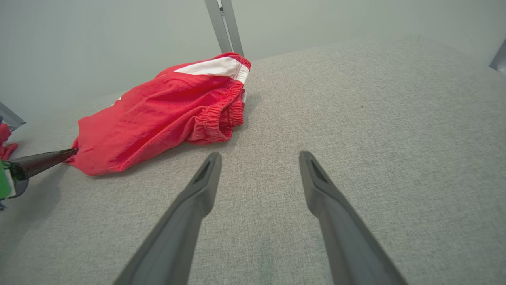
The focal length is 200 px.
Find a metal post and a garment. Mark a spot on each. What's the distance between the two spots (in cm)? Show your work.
Metal post: pixel (220, 25), depth ≈ 63.6 cm
Garment: pixel (158, 114), depth ≈ 23.8 cm
Gap in the image plane ≈ 35.0 cm
Depth gap = 63.6 - 23.8 = 39.8 cm
Total distance = √(gap in the image plane² + depth gap²) = √(35.0² + 39.8²) = 53.0 cm
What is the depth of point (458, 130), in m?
0.207
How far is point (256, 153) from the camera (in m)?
0.233
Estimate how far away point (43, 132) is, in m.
0.390
